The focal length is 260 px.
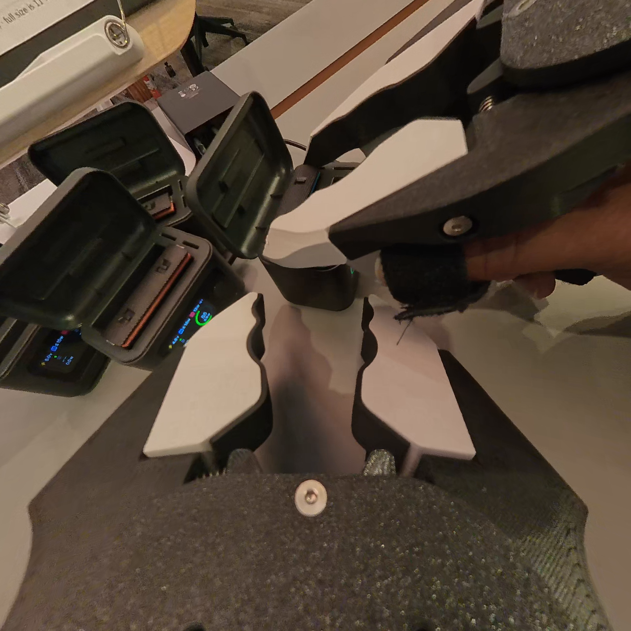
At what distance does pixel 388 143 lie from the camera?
3.16 inches

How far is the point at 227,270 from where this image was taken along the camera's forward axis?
0.520 feet

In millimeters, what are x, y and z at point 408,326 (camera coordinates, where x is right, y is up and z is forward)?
(36, -4, 102)

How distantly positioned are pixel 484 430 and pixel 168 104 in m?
0.386

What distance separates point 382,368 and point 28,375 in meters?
0.190

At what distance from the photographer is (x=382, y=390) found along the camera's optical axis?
2.98 inches

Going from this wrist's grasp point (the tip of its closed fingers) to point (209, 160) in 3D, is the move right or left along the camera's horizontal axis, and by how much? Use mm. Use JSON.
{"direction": "left", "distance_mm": 44}

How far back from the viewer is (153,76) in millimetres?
2085

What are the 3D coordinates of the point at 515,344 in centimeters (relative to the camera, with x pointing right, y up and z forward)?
(10.6, -1.6, 14.0)

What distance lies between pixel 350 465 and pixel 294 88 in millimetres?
368

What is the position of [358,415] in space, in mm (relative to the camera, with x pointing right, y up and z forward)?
(12, -28, 73)

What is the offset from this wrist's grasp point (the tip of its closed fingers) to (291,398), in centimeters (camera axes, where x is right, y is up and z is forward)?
(-1.3, -5.7, 0.9)

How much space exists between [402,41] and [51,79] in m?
0.329

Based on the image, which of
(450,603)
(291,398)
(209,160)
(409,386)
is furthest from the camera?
(291,398)

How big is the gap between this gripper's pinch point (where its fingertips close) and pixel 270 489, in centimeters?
10.3

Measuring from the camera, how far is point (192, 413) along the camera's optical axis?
0.223ft

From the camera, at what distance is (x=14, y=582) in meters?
0.139

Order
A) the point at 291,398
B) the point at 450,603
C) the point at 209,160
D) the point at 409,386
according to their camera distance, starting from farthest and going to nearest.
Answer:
the point at 291,398 > the point at 209,160 > the point at 409,386 > the point at 450,603

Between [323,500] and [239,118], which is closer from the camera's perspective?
[323,500]

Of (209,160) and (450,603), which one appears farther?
(209,160)

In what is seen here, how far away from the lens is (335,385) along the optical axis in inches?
5.91

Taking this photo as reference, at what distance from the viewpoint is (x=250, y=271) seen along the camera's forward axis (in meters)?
0.198

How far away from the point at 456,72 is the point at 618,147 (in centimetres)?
7.1

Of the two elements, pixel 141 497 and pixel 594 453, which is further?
pixel 594 453

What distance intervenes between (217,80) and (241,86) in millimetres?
48

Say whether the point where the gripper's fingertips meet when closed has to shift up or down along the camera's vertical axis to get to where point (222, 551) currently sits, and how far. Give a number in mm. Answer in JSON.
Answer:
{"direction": "down", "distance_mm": 47}

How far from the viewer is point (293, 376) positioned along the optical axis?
0.157m
